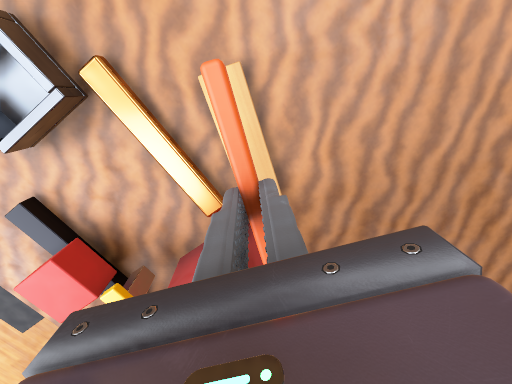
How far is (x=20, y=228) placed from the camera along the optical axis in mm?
328

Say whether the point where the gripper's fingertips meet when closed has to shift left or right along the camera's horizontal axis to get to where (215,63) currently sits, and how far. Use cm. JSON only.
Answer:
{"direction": "left", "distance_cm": 2.1}

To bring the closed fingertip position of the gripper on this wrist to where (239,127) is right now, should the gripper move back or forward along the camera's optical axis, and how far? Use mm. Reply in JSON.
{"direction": "back", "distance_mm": 28}

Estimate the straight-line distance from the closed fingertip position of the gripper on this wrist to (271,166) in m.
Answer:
0.139

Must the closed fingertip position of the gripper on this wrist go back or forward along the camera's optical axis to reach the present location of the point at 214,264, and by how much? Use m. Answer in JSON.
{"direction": "back", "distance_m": 0.086}

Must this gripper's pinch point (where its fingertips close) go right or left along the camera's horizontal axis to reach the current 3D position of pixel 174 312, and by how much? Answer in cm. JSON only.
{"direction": "left", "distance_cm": 1.9}

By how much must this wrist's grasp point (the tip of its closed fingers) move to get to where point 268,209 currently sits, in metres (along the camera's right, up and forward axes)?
(0.009, -0.005, -0.053)

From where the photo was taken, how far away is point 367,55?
28.9 centimetres

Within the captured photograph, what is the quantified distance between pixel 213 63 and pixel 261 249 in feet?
0.417

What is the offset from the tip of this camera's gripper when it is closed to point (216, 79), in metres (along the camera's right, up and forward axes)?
(-0.021, 0.069, -0.039)

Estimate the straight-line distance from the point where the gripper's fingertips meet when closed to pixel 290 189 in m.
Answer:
0.167

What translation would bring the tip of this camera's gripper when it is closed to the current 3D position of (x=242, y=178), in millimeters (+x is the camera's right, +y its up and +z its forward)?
(-7, 14, -17)

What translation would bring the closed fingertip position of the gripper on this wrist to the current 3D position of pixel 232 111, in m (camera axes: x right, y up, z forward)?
(-0.012, 0.053, -0.032)

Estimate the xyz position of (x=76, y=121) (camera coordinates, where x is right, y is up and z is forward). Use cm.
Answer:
(-21.5, 8.5, 30.5)

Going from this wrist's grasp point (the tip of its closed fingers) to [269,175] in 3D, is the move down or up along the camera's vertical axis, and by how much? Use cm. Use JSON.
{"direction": "up", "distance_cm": 2.5}

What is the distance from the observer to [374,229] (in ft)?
1.218

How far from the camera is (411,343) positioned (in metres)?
0.043

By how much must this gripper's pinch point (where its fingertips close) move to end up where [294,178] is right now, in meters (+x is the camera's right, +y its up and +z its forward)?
(0.053, 0.023, 0.154)
